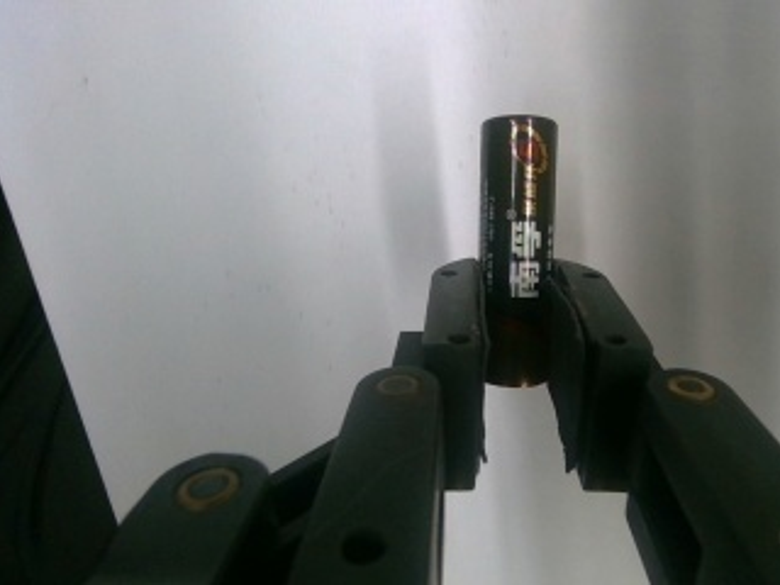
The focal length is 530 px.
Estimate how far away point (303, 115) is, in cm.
13.9
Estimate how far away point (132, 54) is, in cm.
13.4
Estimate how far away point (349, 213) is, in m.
0.145
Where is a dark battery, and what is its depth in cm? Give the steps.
Pixel: (517, 137)
Edge pixels: (511, 386), (520, 115)
Size in the image = √((520 - 511)² + (386 - 115)²) = 271 px
True size ≈ 4.6 cm
Depth = focal length · true size / size in the image = 530 · 4.6 / 271 = 9.0 cm
